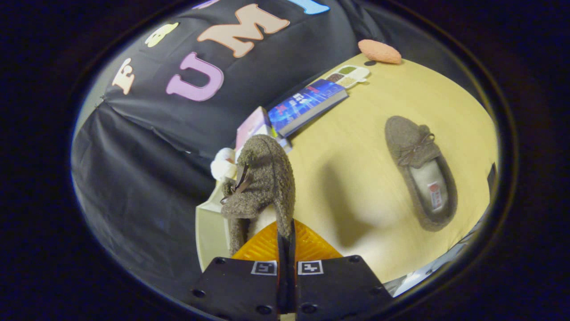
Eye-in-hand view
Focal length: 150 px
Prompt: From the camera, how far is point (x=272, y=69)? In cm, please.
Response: About 56.8 centimeters.

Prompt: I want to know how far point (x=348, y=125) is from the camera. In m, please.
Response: About 0.342 meters.

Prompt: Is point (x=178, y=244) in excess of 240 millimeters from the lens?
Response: Yes.

